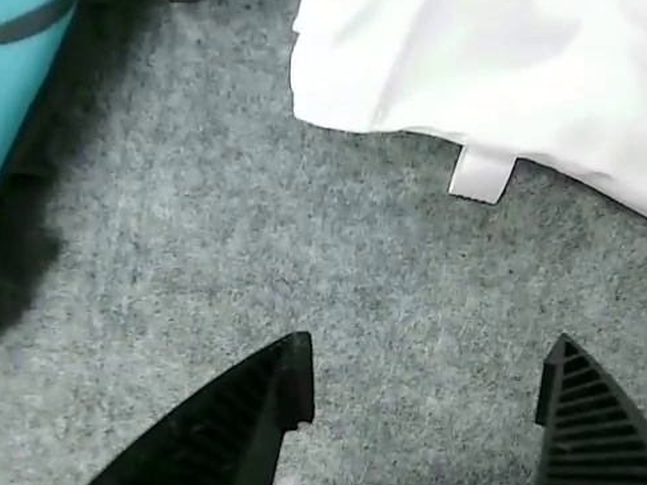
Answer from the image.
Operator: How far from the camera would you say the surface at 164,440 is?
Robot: About 3.7 inches from the camera.
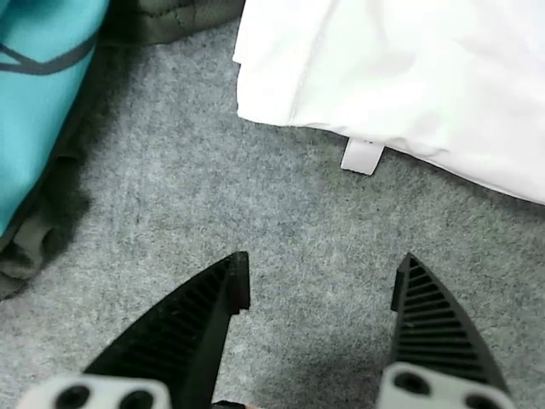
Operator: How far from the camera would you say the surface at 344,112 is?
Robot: About 5.9 inches from the camera.
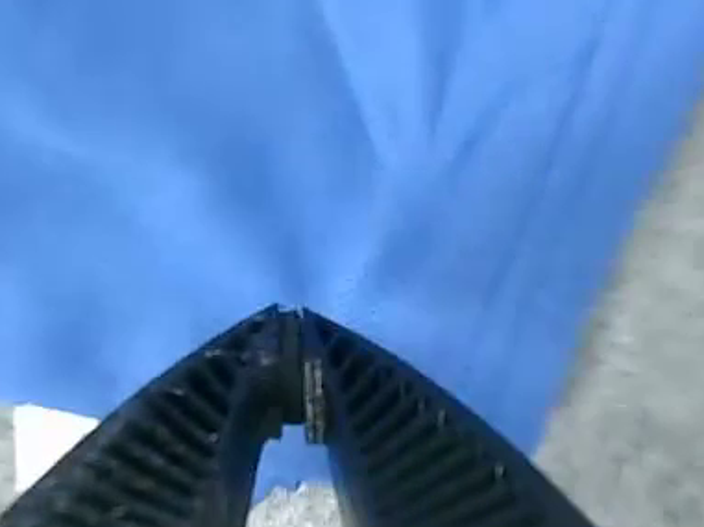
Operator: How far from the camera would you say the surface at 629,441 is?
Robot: About 6.8 inches from the camera.
